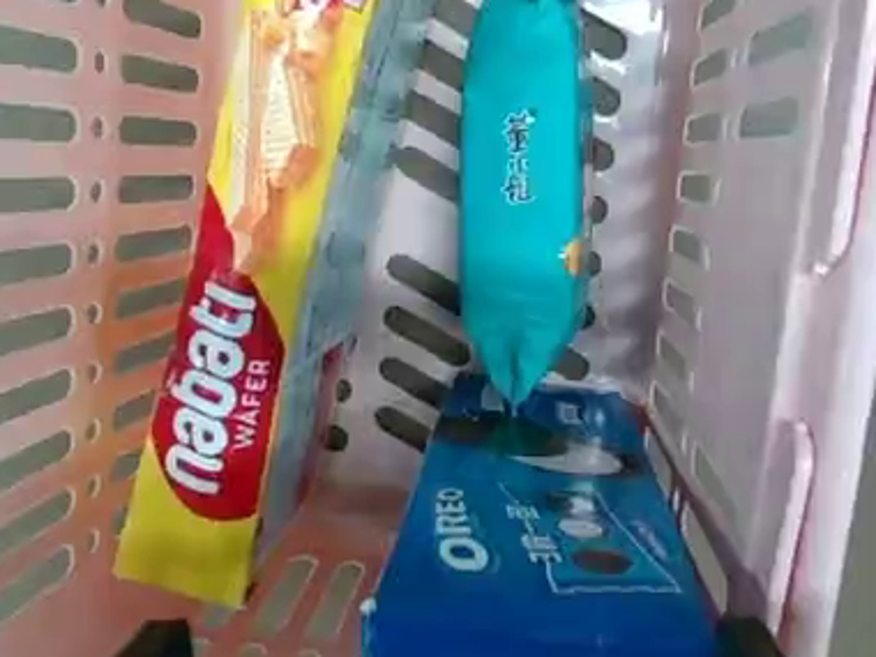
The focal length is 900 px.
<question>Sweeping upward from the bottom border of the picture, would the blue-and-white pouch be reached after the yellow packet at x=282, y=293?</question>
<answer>No.</answer>
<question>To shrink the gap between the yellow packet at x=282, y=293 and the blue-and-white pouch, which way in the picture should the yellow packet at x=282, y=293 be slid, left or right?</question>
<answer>Right.</answer>
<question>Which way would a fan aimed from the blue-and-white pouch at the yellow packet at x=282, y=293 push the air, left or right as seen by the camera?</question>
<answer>Left.</answer>
